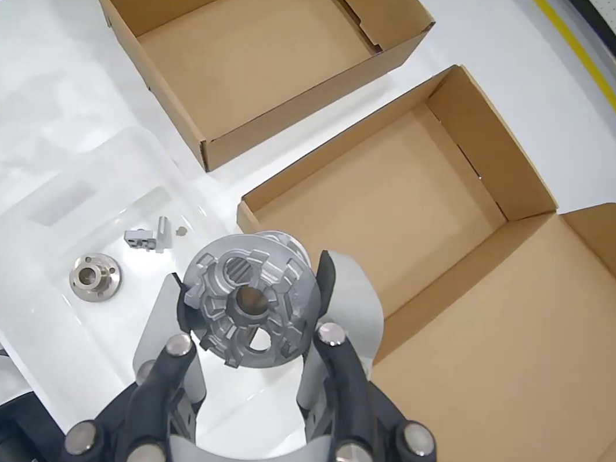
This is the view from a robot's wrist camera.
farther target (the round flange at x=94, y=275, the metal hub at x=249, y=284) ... the round flange
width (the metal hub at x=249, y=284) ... 0.047 m
